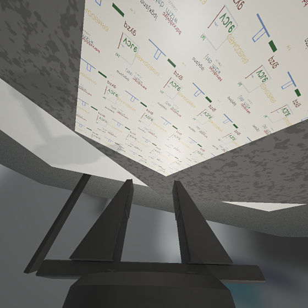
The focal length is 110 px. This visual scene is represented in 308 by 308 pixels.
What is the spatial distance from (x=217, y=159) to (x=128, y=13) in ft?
0.651

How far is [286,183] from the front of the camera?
0.210 metres

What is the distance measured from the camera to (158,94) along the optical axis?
0.123 m

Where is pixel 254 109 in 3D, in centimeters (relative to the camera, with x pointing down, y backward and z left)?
(-4.6, -11.6, -10.3)

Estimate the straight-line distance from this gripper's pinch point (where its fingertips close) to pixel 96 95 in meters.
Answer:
0.125

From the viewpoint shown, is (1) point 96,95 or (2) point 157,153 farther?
(2) point 157,153

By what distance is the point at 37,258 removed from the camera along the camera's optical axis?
1.104m

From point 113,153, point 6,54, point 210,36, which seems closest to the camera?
point 210,36

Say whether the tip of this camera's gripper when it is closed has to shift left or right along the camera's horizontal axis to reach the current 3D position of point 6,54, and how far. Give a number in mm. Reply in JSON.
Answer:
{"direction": "left", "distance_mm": 154}

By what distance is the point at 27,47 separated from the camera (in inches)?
4.37

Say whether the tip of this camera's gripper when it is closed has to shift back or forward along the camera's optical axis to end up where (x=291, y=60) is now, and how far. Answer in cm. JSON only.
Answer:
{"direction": "back", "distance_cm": 2.1}

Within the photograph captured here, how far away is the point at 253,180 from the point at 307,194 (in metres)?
0.111

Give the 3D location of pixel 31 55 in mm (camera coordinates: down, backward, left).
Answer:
(-101, -116, 125)

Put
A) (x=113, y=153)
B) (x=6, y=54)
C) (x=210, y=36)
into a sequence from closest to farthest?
(x=210, y=36) → (x=6, y=54) → (x=113, y=153)

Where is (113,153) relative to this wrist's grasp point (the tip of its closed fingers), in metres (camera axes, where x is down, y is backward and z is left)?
(-0.029, -0.135, 0.083)

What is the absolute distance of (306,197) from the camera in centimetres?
23.5

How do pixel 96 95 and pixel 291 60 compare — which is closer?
pixel 291 60

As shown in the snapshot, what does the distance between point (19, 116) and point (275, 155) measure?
1.373 feet

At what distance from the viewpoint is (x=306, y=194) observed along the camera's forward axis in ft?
0.732

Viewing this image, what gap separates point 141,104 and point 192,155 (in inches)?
4.69

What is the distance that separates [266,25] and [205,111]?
6.7cm

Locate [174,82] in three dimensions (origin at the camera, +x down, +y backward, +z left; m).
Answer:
(-0.069, -0.111, -0.020)

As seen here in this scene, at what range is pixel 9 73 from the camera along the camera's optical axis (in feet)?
0.451

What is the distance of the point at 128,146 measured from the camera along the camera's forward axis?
20.8cm

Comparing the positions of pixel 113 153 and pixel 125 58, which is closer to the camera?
pixel 125 58

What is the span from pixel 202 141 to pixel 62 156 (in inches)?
13.51

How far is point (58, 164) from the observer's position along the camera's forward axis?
356 millimetres
